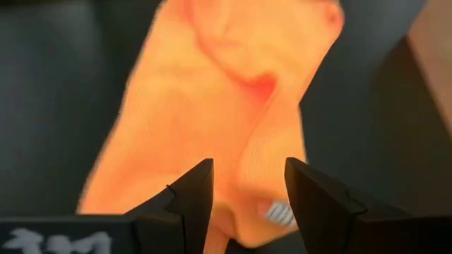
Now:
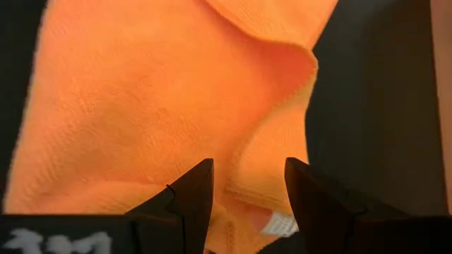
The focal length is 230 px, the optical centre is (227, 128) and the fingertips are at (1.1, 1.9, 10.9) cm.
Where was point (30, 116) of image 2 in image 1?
[110, 136]
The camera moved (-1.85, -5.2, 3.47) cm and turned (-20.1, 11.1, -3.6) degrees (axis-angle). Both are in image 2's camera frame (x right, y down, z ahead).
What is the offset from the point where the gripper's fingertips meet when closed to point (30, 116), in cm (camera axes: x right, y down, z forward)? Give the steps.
Match in image 1: (110, 136)
Lens distortion: small
Without the rotation = (110, 136) rotated by (20.1, -11.1, 3.6) degrees = (39, 37)
Shift in y = 37 - 116 = -79 px
Pixels from centre = 37 - 128 = -91 px
Depth = (focal length × move down - pixels from centre × move ahead) / shift = (230 × (-5.2) - (-91) × 3.47) / (-79) = (-1196 - (-315.77)) / (-79) = -880.23 / (-79) = 11.1 cm
Right of the camera ≈ -9.7 cm
Down from the camera ≈ -0.6 cm
Offset = (right, down, depth) - fingertips = (-9.7, -0.6, 11.1) - (1.1, 1.9, 10.9) = (-10.8, -2.5, 0.2) cm
Is that point where the fingertips would close? no
